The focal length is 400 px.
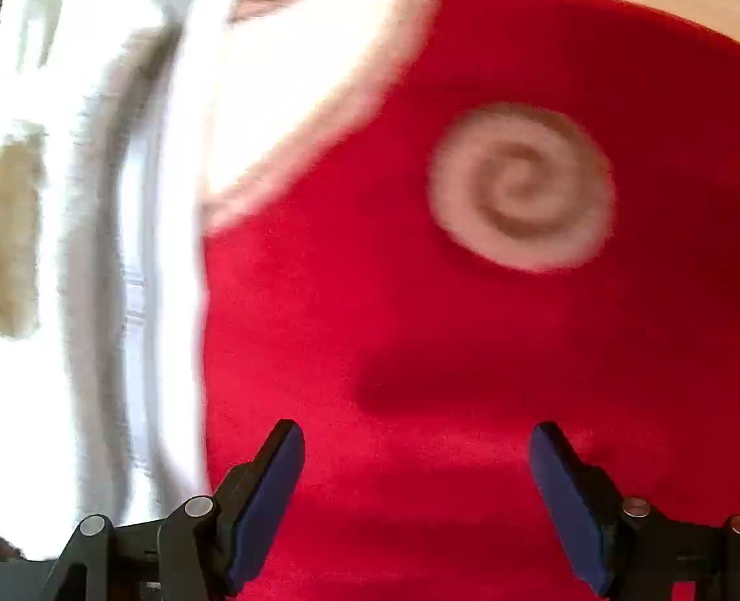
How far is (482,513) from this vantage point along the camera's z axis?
0.13m

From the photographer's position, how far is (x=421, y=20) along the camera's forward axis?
111 mm

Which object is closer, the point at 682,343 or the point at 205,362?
the point at 682,343

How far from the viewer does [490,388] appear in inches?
4.81

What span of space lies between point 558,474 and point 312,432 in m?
0.09

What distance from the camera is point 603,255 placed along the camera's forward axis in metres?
0.11

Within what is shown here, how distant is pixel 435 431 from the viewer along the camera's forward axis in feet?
0.42

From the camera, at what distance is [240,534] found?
0.218 feet

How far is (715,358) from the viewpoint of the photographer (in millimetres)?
104

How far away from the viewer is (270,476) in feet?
0.29

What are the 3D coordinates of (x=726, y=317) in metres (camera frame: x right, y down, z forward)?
(0.129, 0.004, 0.102)

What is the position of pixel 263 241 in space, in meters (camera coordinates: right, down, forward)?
(-0.037, -0.020, 0.134)

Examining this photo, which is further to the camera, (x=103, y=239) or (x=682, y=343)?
(x=103, y=239)

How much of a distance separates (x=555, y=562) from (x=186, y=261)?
188mm

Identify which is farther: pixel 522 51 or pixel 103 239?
pixel 103 239

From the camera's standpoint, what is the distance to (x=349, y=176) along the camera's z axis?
0.406ft

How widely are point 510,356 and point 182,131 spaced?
0.15 m

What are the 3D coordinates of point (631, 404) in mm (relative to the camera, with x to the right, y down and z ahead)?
(90, 36, 112)

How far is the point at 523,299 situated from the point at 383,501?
0.292 ft

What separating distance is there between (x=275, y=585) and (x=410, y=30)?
0.24 m

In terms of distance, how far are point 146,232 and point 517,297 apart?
5.67 inches
